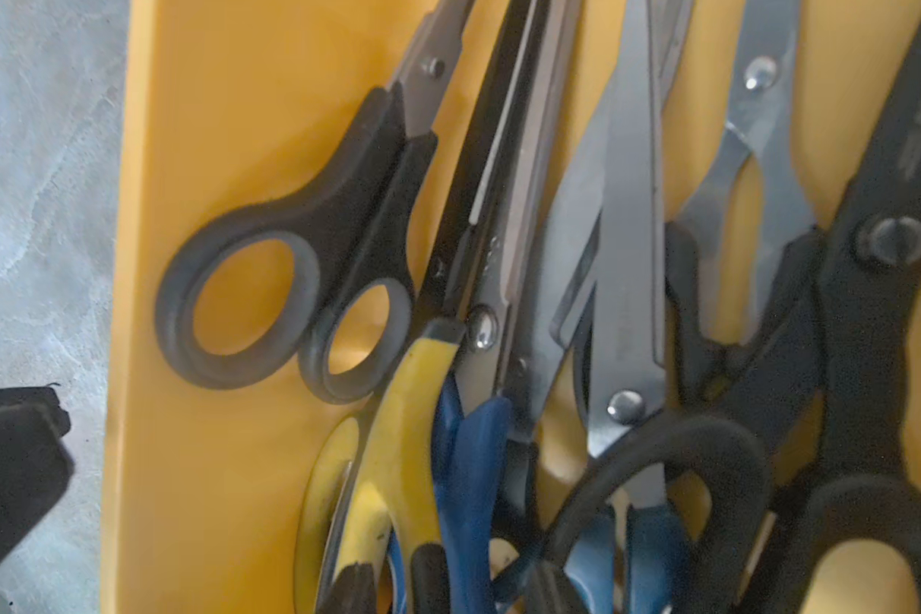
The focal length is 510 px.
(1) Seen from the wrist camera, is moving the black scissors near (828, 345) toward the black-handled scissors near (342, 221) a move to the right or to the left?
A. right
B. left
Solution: B. left
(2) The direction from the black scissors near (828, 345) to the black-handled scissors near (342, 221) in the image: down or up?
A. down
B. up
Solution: B. up
